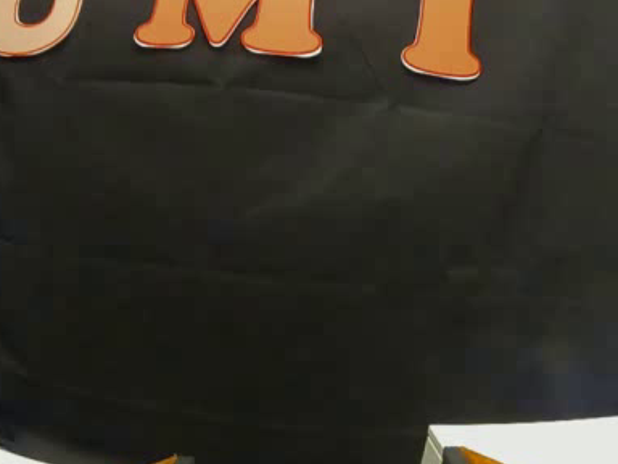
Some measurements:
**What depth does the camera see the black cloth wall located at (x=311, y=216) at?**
Roughly 41.6 inches.

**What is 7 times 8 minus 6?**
It's 50

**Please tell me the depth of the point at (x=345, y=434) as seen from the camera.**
Looks like 44.6 inches.

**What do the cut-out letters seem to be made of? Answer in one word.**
Paper

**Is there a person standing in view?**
No, there is no person in view.

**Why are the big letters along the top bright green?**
They aren't green; the letters along the top are orange and tan.

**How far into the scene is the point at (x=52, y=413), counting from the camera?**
Approximately 47.7 inches.

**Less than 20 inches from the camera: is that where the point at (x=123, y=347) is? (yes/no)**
no

